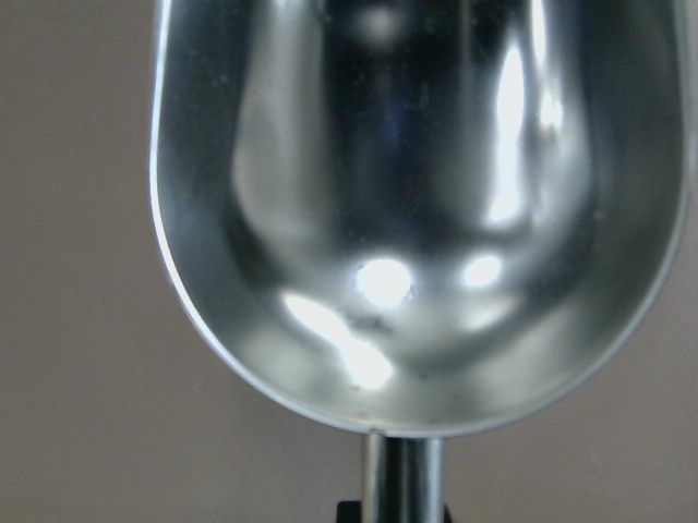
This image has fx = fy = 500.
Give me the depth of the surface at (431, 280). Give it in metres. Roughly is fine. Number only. 0.10
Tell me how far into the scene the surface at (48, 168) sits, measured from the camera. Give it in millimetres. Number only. 209
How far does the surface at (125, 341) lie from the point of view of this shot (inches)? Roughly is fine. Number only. 9
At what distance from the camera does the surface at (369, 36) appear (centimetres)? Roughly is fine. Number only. 10
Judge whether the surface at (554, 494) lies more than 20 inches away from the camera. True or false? False.
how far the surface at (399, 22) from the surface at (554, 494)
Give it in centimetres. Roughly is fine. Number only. 23
